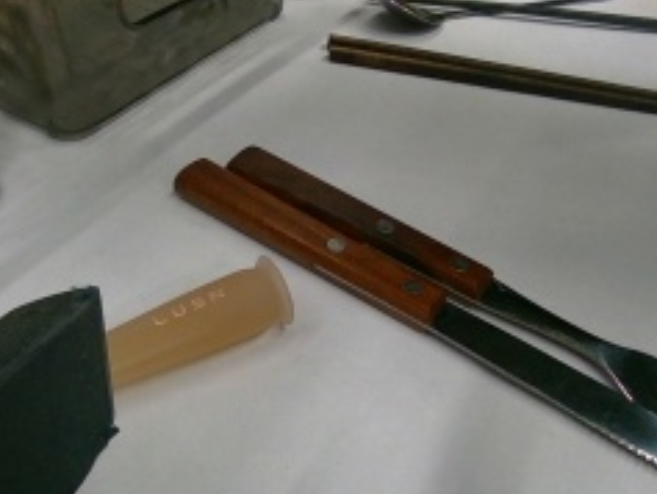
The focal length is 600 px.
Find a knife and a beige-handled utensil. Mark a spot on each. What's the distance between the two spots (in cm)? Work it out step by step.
Knife: pixel (400, 290), depth ≈ 17.9 cm
Beige-handled utensil: pixel (242, 303), depth ≈ 16.4 cm
Gap across the image ≈ 4.4 cm
Depth gap = 17.9 - 16.4 = 1.5 cm
Total distance = sqrt(gap across the image^2 + depth gap^2) = sqrt(4.4^2 + 1.5^2) = 4.6 cm
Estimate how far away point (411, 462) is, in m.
0.152
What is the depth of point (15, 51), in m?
0.204
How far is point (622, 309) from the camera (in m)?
0.197
